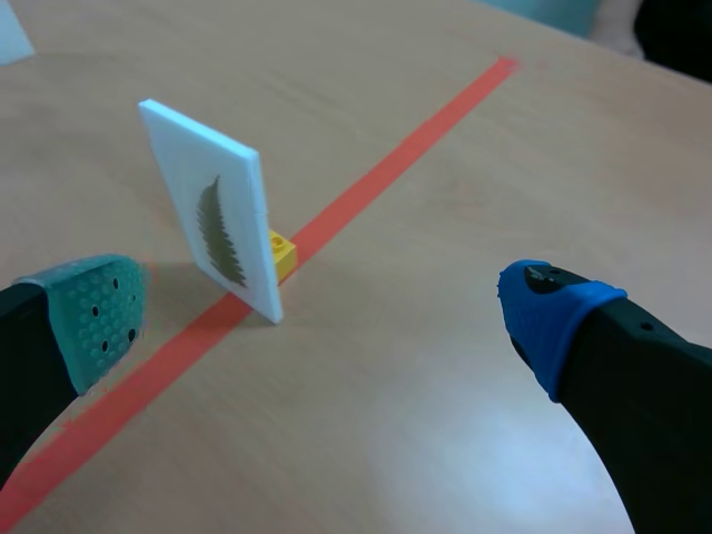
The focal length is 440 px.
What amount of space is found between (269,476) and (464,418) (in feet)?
0.316

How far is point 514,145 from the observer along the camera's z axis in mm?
342

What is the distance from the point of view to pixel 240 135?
13.16 inches

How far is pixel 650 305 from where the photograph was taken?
0.259 metres

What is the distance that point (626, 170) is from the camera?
0.330 m

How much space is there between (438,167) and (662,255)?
16.0 cm

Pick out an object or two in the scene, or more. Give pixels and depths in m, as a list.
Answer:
- small yellow brick (282, 251): 0.249 m
- card (217, 217): 0.200 m

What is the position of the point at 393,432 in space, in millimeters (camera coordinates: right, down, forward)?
(14, 81, 209)

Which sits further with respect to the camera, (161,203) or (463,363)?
(161,203)

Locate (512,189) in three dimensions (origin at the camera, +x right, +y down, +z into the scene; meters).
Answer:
(0.107, -0.054, 0.312)

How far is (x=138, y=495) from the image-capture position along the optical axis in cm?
18.8

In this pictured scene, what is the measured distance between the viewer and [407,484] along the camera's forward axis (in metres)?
0.196

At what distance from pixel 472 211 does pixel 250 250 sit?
161mm

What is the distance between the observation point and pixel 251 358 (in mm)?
228

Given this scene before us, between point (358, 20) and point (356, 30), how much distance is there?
22mm

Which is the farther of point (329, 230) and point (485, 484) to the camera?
point (329, 230)

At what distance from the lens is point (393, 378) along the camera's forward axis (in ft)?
0.739
